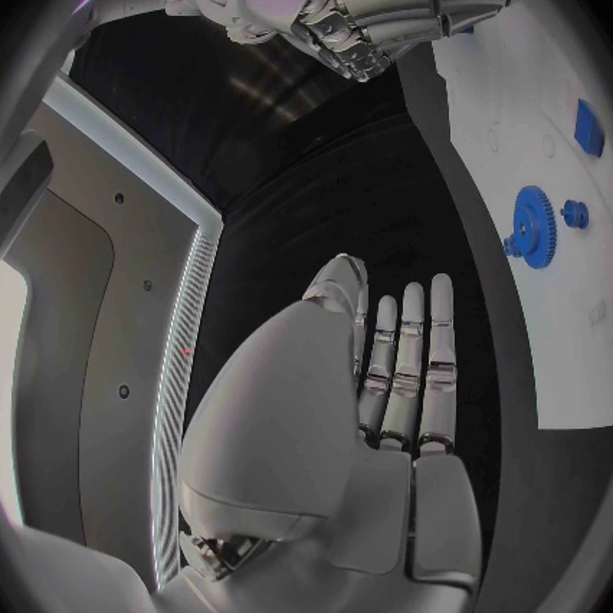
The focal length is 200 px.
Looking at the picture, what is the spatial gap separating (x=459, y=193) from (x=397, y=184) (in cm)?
56.8

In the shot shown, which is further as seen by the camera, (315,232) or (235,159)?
(235,159)

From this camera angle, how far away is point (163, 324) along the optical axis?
1215 mm

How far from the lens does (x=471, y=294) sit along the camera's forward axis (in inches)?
19.22

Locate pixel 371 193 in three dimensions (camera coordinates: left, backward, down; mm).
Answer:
(-301, -822, -421)

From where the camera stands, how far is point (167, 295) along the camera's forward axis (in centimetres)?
126.9

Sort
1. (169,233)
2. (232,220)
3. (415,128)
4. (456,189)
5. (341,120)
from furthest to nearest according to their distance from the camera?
(232,220) → (169,233) → (341,120) → (415,128) → (456,189)

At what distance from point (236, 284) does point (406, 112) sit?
1.363 metres

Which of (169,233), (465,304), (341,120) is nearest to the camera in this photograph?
(465,304)

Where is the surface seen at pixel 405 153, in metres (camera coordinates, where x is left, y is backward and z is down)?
(-0.470, -0.764, -0.593)

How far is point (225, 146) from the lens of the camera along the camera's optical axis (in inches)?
47.38

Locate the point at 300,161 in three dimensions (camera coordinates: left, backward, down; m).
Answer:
(0.045, -1.240, -0.816)

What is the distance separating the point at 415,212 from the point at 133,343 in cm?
168.4

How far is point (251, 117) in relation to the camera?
3.366ft

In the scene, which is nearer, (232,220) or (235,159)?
(235,159)

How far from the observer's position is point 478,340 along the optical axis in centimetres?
44.4

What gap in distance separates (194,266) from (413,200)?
1596 millimetres

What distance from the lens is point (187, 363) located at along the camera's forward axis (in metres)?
1.333

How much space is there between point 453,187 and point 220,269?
1569 millimetres

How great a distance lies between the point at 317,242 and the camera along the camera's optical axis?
943 millimetres

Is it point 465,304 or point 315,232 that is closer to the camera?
point 465,304

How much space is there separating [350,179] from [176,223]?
1.376 meters

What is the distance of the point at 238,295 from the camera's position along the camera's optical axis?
49.09 inches
